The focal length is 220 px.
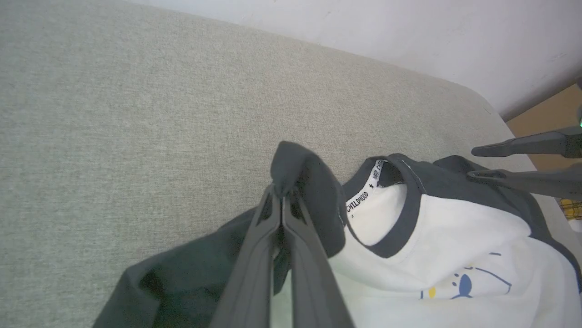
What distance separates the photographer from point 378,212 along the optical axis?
7.10 inches

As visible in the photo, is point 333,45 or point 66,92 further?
point 333,45

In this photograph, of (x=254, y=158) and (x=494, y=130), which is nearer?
(x=254, y=158)

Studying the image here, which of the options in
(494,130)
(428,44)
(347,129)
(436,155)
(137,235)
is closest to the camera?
(137,235)

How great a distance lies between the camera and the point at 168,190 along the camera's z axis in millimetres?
148

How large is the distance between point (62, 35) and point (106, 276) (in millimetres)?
212

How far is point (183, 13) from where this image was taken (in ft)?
0.840

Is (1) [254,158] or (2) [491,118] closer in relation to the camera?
(1) [254,158]

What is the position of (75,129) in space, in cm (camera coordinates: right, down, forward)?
(-14.4, -2.0, 14.7)

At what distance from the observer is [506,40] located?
53.7cm

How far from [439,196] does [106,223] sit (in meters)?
0.249

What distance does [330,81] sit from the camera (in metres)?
0.283

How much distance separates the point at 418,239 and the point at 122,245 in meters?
0.198

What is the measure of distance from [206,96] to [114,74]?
7.3cm

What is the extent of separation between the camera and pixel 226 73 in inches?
8.82

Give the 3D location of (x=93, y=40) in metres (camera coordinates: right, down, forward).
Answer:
(-0.176, -0.107, 0.193)

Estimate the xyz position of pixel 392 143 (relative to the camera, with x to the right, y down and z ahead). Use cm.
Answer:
(11.9, -1.8, 25.6)

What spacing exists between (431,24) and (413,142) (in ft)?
1.243

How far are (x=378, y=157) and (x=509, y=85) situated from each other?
85.9 centimetres

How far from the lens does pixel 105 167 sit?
14.2 centimetres

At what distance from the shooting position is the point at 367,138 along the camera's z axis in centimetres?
24.5

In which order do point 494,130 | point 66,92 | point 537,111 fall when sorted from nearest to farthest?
point 66,92
point 494,130
point 537,111

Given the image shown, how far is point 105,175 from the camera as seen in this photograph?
0.458ft
